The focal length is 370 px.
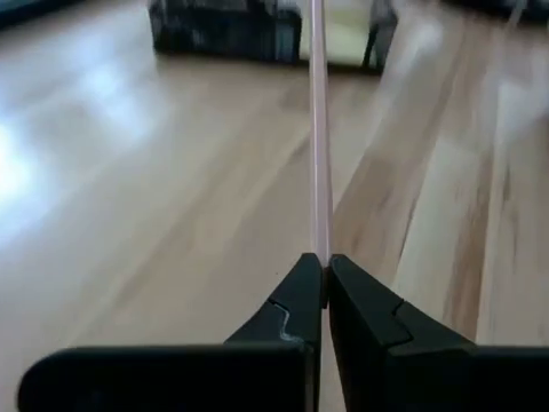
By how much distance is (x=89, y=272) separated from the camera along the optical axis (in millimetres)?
177

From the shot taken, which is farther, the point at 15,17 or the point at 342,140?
the point at 15,17

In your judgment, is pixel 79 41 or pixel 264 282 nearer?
pixel 264 282

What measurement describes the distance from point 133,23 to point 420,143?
0.29m

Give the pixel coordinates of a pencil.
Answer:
(318, 137)

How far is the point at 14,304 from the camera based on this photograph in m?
0.16

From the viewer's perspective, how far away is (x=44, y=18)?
35.1 cm

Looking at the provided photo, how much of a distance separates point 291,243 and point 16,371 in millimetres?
126

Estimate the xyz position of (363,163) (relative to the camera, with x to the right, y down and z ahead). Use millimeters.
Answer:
(60, -29, 248)

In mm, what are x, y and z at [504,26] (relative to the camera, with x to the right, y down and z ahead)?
(302, -235, 464)

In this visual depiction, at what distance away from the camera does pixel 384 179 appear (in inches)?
9.40

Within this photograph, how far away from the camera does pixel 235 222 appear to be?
0.669 ft

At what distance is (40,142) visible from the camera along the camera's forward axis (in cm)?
23.7

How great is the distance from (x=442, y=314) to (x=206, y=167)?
6.17 inches

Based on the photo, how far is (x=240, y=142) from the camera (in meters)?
0.25

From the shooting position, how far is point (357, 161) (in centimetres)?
24.9

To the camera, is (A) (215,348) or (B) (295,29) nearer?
(A) (215,348)

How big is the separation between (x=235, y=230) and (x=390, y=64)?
10.10 inches
